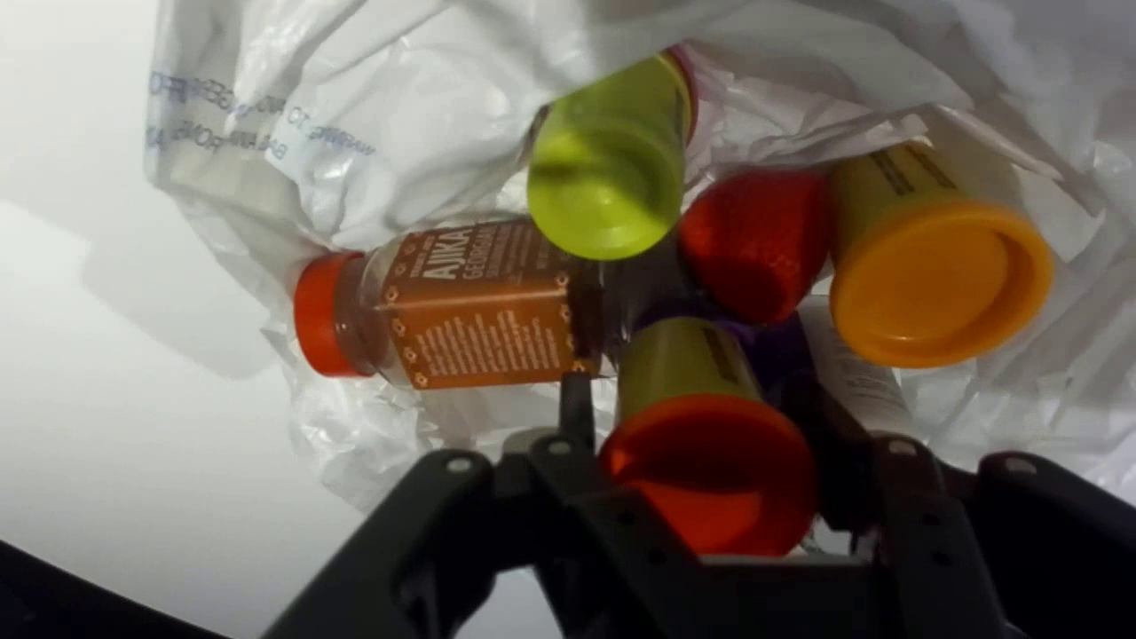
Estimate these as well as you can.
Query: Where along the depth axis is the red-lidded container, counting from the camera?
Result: 14.4cm
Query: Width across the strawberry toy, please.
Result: 4.1cm
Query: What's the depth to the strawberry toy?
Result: 17.8cm
